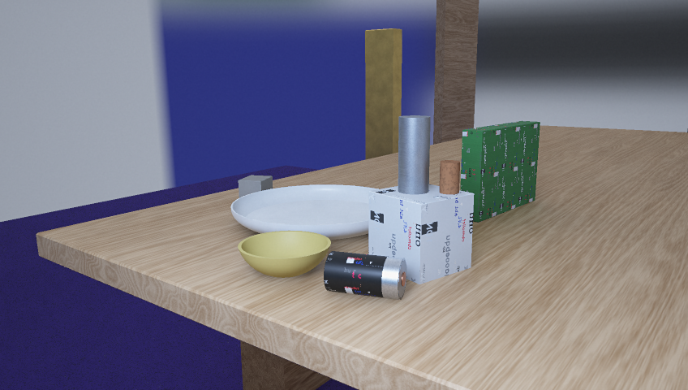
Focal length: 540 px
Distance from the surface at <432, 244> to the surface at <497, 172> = 24.3 centimeters
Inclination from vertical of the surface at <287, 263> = 24 deg
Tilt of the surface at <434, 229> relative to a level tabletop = 90 deg
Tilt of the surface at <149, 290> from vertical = 0 deg
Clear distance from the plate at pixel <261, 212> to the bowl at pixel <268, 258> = 2.3 centimeters
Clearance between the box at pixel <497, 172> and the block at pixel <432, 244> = 13.0 centimeters
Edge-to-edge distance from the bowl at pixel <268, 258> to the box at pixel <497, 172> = 21.8 centimeters
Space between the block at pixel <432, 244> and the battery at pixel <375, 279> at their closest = 1.8 centimeters
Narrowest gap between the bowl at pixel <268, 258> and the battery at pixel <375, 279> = 1.6 centimeters
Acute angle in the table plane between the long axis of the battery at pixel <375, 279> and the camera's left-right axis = 19 deg
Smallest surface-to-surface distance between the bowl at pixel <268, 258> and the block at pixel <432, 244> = 3.7 centimeters
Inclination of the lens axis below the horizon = 13 deg
